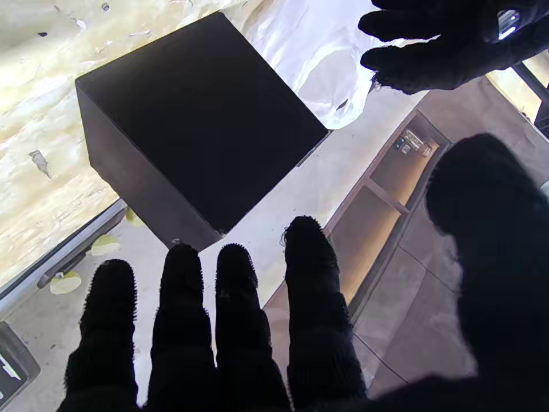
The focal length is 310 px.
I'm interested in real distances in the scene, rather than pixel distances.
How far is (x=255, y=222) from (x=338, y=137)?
1.068ft

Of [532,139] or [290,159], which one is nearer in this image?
[290,159]

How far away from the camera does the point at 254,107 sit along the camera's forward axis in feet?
0.828

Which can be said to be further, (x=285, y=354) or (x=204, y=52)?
(x=285, y=354)

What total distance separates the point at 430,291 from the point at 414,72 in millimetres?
580

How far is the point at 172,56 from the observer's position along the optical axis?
23.4cm

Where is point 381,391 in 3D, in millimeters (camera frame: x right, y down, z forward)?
(195, 338, 574)

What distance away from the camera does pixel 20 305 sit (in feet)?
1.562

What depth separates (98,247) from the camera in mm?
530

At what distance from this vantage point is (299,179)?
0.692 metres

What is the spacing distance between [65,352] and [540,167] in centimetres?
127.6

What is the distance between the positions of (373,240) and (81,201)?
0.559m

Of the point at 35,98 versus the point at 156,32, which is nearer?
the point at 35,98

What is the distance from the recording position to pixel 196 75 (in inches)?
9.33

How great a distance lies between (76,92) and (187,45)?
0.295 feet

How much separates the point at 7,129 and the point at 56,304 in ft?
1.318

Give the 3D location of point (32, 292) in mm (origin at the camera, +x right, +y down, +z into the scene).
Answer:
(-389, 140, 486)

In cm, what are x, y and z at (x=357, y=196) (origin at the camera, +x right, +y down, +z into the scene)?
(19.1, -2.2, 72.8)

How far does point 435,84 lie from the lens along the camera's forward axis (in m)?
0.232

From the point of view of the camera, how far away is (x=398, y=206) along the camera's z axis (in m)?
0.756

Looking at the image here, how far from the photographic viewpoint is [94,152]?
28.0cm

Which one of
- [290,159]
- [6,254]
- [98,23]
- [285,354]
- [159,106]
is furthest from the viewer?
[285,354]

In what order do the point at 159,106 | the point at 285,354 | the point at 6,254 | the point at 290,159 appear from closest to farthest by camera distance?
the point at 159,106 < the point at 290,159 < the point at 6,254 < the point at 285,354
